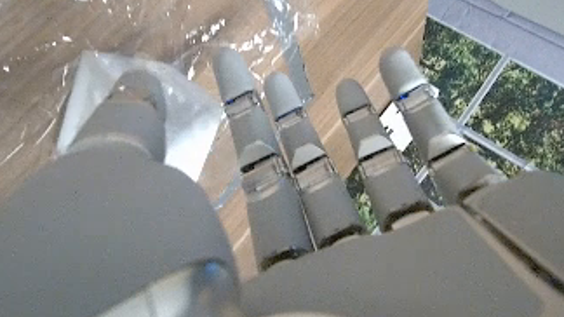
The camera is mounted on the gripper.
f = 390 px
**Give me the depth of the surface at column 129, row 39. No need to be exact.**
Approx. 9 in

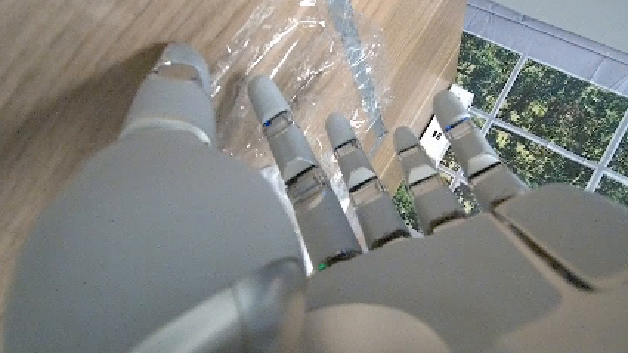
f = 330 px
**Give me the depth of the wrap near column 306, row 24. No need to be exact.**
Approx. 7 in

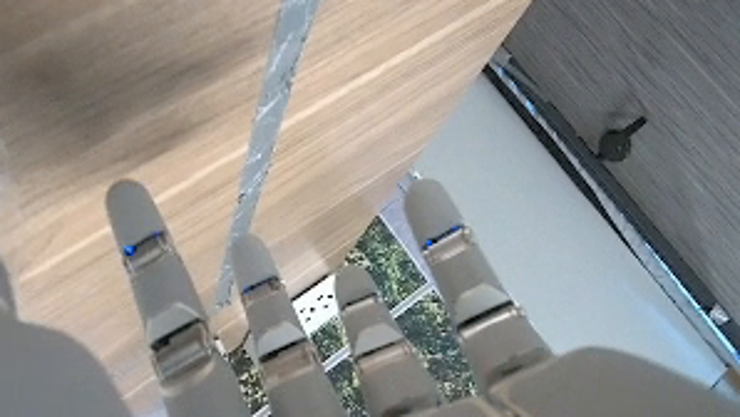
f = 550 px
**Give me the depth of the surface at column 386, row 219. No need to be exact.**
Approx. 33 in

